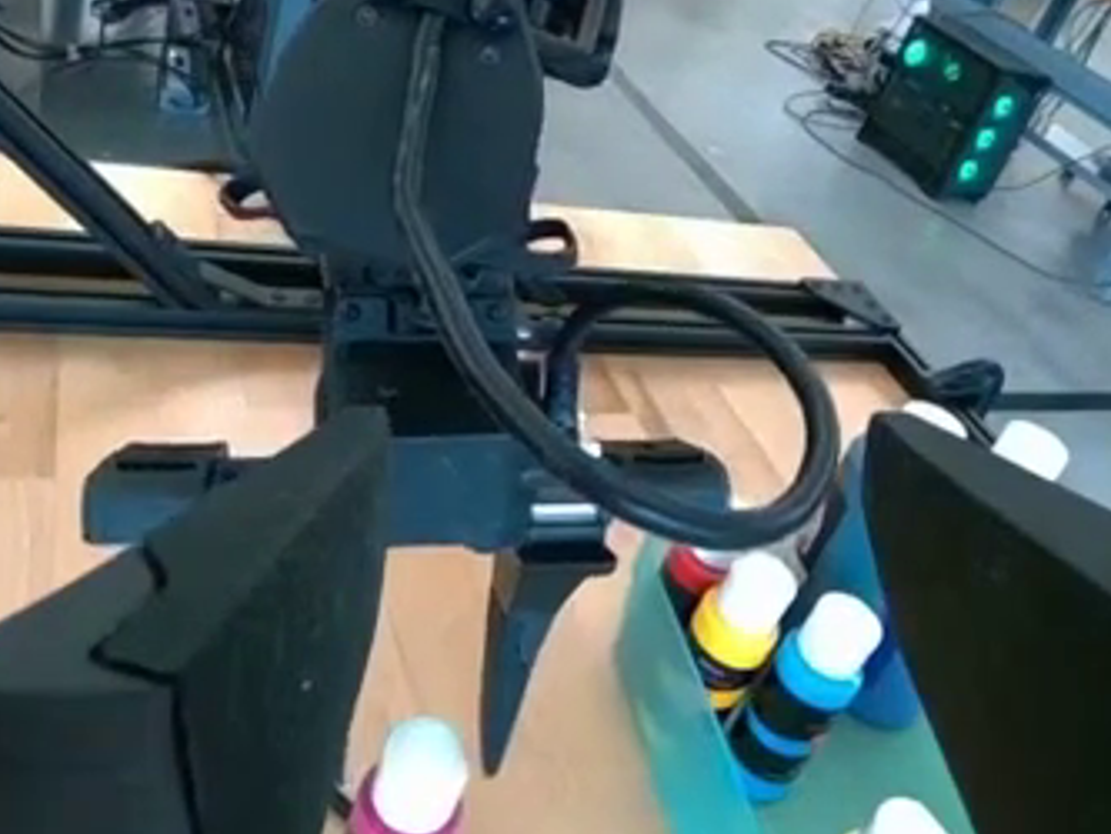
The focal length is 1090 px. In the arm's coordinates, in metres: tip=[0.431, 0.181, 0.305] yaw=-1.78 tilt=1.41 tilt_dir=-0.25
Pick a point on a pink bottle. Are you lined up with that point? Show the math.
Pink bottle: at (405, 812)
Going straight down, the gripper lands: below the picture
Offset right in the picture ≈ 0.007 m
Offset up in the picture ≈ 0.112 m
Picture right, in the arm's axes = (cos(yaw), sin(yaw)) = (cos(-1.78), sin(-1.78)) = (-0.208, -0.978)
Picture up, in the arm's axes = (-sin(yaw), cos(yaw)) = (0.978, -0.208)
Move = offset right × picture right + offset up × picture up = 0.007 × (-0.208, -0.978) + 0.112 × (0.978, -0.208) = (0.108, -0.030) m
Target = tip + move = (0.431, 0.181) + (0.108, -0.030) = (0.539, 0.151) m
Distance to move = √(0.108² + (-0.030)²) = 0.112 m
Lined up (within 0.02 m)? 0.112 ≥ 0.02, so no
